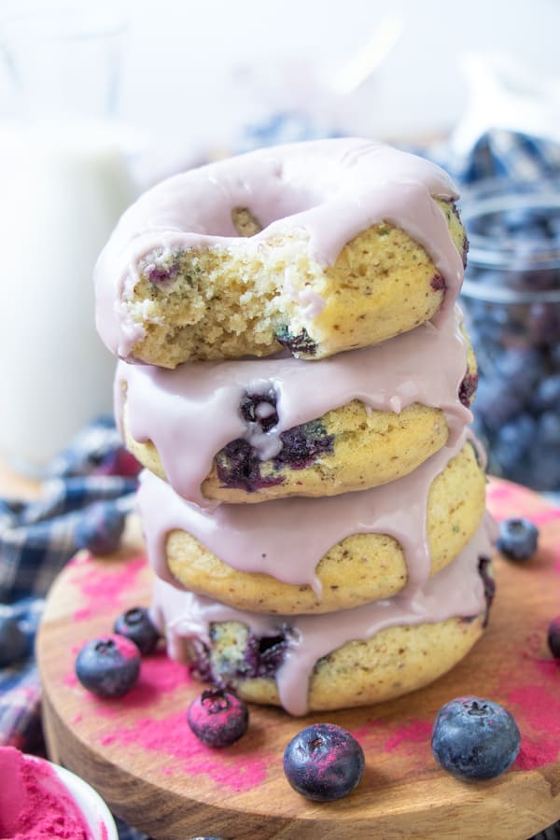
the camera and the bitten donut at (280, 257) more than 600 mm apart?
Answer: No
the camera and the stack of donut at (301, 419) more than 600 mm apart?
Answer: No
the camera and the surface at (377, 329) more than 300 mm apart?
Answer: No
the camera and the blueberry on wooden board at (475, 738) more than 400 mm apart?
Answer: No
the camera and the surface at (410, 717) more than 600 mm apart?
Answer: No
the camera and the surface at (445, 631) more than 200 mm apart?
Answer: Yes
